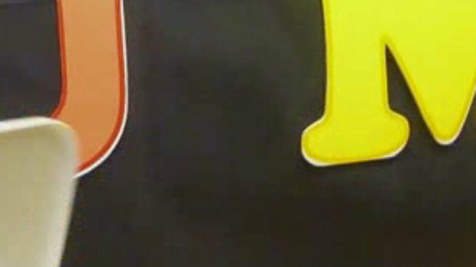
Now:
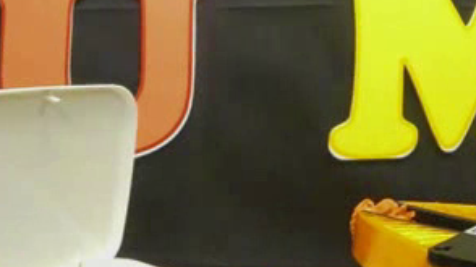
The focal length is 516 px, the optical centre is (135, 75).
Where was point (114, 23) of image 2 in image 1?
[26, 20]
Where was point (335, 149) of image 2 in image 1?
[311, 154]
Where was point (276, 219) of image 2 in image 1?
[245, 242]
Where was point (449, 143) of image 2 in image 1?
[446, 133]
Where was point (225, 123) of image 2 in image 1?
[172, 131]
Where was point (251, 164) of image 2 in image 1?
[211, 180]
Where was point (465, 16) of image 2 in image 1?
out of view
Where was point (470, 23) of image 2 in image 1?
out of view
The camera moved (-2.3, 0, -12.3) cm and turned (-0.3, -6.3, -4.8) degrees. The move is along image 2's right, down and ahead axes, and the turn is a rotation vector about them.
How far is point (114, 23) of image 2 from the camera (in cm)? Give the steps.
Same point in image 1: (26, 20)
Lens distortion: too large to triangulate
Depth ≈ 65.3 cm
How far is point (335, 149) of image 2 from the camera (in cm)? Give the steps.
Same point in image 1: (311, 154)
Lens distortion: too large to triangulate
Depth ≈ 57.8 cm
